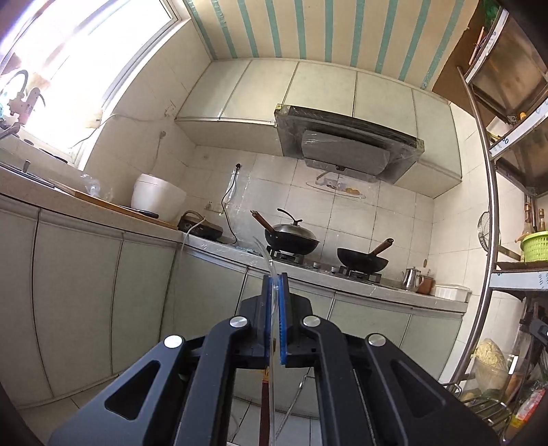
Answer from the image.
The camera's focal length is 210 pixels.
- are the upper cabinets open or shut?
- the upper cabinets are shut.
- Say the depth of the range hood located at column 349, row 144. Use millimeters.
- 1173 mm
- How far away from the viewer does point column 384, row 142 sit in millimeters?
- 1036 mm
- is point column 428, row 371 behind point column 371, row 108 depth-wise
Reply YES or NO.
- NO
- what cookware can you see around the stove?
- two dark pans and a metal pot
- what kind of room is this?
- a kitchen with white tiled walls
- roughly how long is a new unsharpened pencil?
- a new pencil is usually about 19 cm long.
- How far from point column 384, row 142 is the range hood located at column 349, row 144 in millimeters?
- 220 mm
